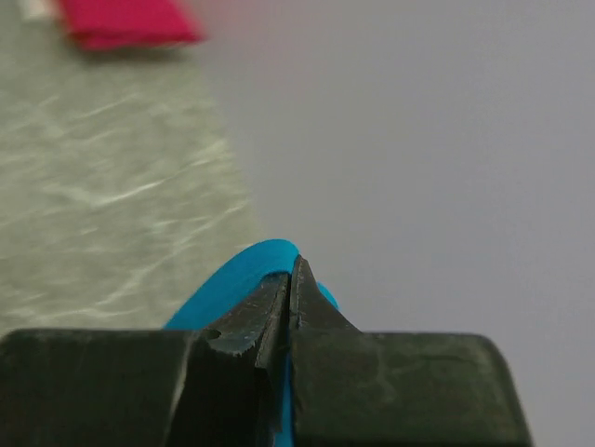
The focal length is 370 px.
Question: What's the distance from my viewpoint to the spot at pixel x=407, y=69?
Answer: 0.498m.

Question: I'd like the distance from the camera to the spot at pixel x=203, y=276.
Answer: 0.623m.

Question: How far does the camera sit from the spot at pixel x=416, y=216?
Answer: 0.547m.

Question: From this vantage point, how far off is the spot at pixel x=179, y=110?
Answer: 0.681m.

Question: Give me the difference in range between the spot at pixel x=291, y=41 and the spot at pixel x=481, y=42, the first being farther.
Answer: 0.122m.

